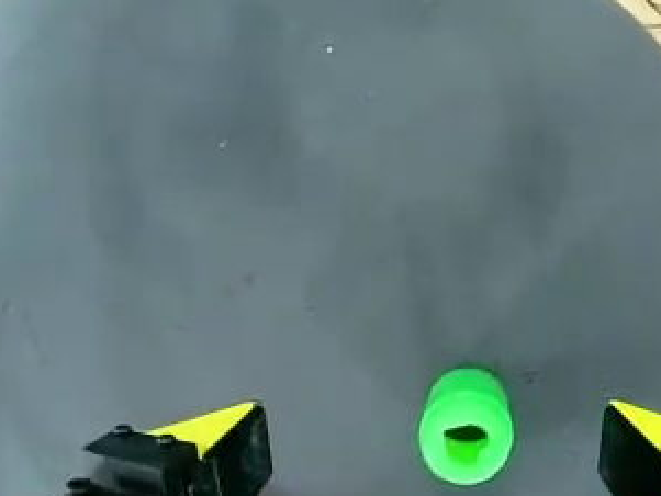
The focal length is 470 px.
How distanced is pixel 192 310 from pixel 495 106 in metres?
0.146

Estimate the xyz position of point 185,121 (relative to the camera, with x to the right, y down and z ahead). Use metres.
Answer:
(-0.070, -0.057, 0.205)

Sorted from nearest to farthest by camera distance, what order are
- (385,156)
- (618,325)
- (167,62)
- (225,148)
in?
(618,325)
(385,156)
(225,148)
(167,62)

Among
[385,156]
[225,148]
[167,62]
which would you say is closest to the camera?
[385,156]

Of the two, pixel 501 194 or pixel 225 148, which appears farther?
pixel 225 148

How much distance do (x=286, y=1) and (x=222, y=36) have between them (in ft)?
0.115

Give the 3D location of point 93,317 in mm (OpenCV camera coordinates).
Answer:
(-119, 33, 207)

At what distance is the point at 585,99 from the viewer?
151 millimetres

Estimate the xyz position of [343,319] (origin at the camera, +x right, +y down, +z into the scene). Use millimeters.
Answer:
(4, 26, 169)

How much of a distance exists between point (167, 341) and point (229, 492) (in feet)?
0.369

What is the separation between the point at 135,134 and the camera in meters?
0.215

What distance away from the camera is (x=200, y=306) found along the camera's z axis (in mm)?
188

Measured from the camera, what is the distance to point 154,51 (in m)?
0.221

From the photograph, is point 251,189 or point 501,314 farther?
point 251,189

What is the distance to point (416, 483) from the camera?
15.2 cm

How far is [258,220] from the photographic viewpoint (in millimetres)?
185

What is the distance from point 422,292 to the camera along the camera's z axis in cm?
16.1

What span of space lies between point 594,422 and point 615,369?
21mm

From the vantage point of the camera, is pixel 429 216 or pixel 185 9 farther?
pixel 185 9

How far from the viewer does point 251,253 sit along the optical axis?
18.4cm

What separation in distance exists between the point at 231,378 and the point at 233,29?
15.8cm

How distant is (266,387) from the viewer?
0.174m

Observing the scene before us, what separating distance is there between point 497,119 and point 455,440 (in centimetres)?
11.5
